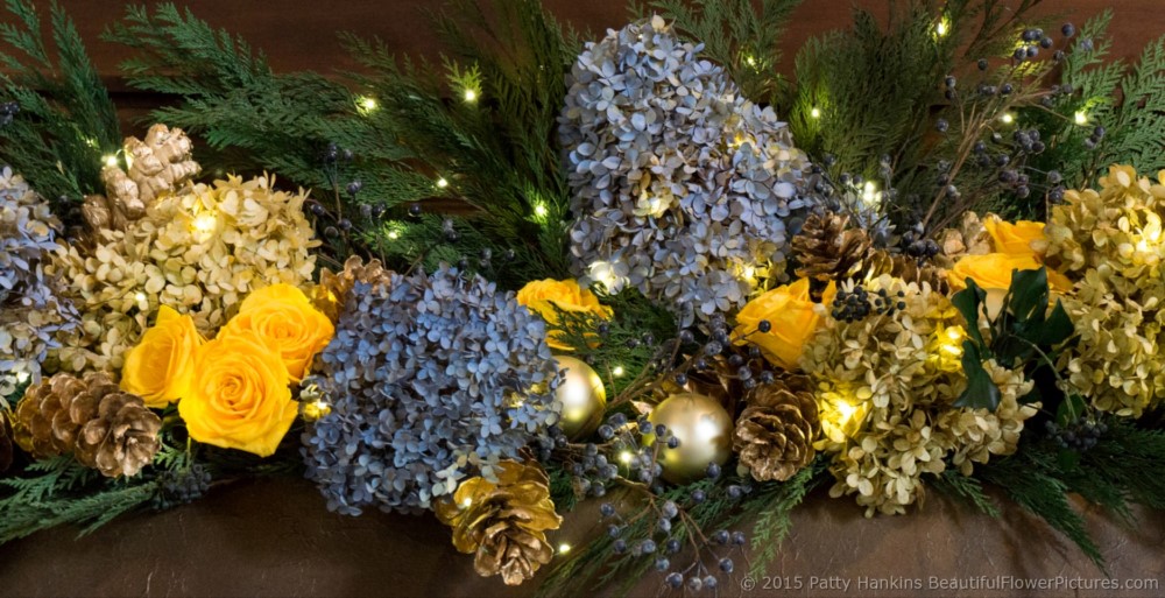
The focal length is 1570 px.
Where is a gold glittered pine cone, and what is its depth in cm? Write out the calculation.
Pixel: (503, 521)
Opposite edges: (503, 461), (506, 584)
Size in the image = sqrt((506 - 503)^2 + (584 - 461)^2) = 123 px
Actual size ≈ 7.6 cm
Depth = focal length * actual size / size in the image = 1570 * 7.6 / 123 = 97.0 cm
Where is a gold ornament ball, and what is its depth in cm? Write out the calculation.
Pixel: (693, 435)
Opposite edges: (690, 482), (694, 393)
Size in the image = sqrt((694 - 690)^2 + (482 - 393)^2) = 89 px
Actual size ≈ 5.8 cm
Depth = focal length * actual size / size in the image = 1570 * 5.8 / 89 = 102.3 cm
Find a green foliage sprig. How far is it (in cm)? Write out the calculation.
Pixel: (1010, 333)
Opposite edges: (957, 406), (1046, 271)
Size in the image = sqrt((1046 - 957)^2 + (406 - 271)^2) = 162 px
Actual size ≈ 10.0 cm
Depth = focal length * actual size / size in the image = 1570 * 10.0 / 162 = 96.9 cm
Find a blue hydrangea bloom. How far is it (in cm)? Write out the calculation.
Pixel: (675, 175)
Opposite edges: (609, 33), (738, 305)
Size in the image = sqrt((738 - 609)^2 + (305 - 33)^2) = 301 px
Actual size ≈ 20.1 cm
Depth = focal length * actual size / size in the image = 1570 * 20.1 / 301 = 104.8 cm
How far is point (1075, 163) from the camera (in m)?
1.14
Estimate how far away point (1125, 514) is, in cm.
99.1
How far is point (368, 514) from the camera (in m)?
1.03
